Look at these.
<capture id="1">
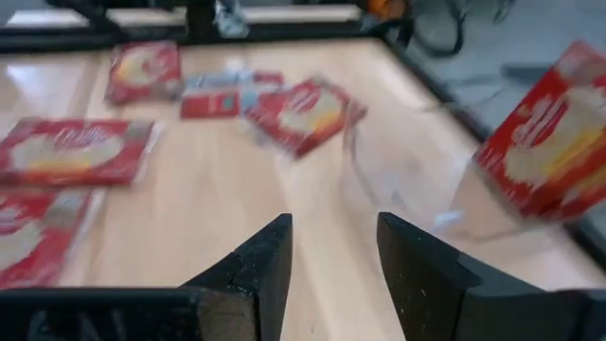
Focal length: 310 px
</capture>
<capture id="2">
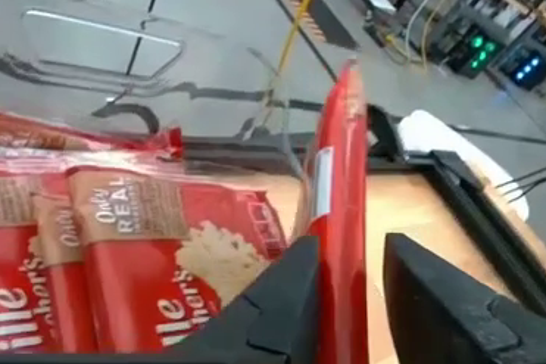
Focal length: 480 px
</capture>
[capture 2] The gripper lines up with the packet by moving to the left.
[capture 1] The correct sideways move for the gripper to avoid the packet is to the right.
